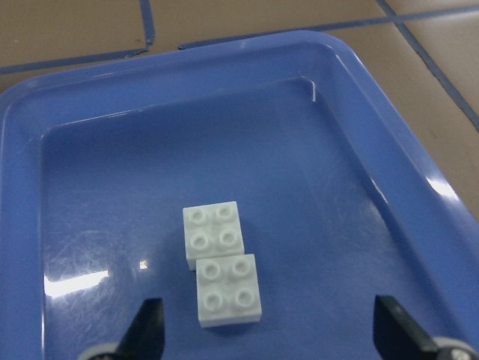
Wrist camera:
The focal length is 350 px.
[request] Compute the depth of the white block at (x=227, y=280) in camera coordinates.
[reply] 17.9 cm
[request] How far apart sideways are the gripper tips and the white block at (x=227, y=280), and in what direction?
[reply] 1.9 cm to the left
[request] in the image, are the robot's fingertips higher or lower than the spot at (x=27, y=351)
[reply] higher
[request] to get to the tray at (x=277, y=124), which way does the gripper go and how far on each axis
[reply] 1.5 cm to the right; 9.1 cm up; 11.2 cm forward
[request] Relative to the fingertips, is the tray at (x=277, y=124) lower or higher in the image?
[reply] higher
